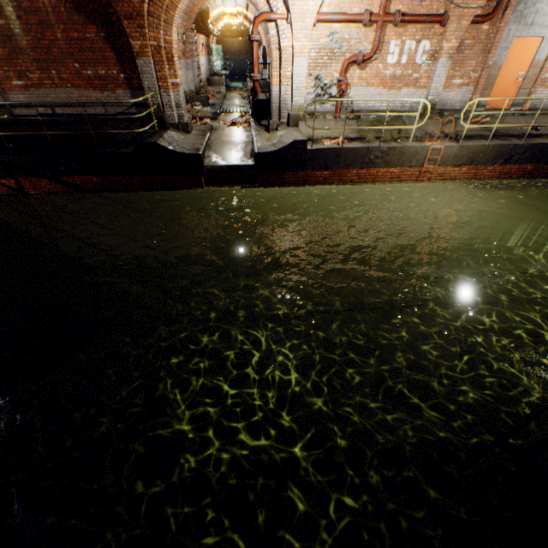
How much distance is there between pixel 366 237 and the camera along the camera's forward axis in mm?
11195

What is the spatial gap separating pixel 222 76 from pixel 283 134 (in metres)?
18.5

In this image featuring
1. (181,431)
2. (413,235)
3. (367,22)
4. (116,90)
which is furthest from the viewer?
(413,235)

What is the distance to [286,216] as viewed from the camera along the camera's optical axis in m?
10.3

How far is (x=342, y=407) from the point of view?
7.54m

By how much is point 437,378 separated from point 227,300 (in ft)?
24.5

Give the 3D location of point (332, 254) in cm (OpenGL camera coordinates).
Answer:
(248, 81, -1158)

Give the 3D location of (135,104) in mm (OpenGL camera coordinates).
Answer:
(-4814, 5917, -9539)

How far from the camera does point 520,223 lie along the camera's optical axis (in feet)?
37.5

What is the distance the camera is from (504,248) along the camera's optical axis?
12.0 metres

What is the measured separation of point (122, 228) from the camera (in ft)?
32.8

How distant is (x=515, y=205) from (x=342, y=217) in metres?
6.98

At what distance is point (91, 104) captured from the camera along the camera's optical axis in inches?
372

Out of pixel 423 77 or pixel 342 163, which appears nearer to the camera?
pixel 342 163

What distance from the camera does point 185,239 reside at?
1051 cm

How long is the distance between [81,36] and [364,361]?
13374 mm

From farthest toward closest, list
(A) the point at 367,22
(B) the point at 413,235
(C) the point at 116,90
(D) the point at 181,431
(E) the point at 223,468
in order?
(B) the point at 413,235 > (C) the point at 116,90 > (A) the point at 367,22 > (D) the point at 181,431 > (E) the point at 223,468

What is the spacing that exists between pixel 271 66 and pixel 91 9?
549cm

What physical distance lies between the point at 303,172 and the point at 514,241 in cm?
1009

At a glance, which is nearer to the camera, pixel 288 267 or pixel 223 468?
pixel 223 468

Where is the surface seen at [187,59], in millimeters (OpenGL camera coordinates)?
(-4411, 10886, -13906)

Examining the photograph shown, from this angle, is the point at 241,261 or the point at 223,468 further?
the point at 241,261

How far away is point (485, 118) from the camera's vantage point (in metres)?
10.6
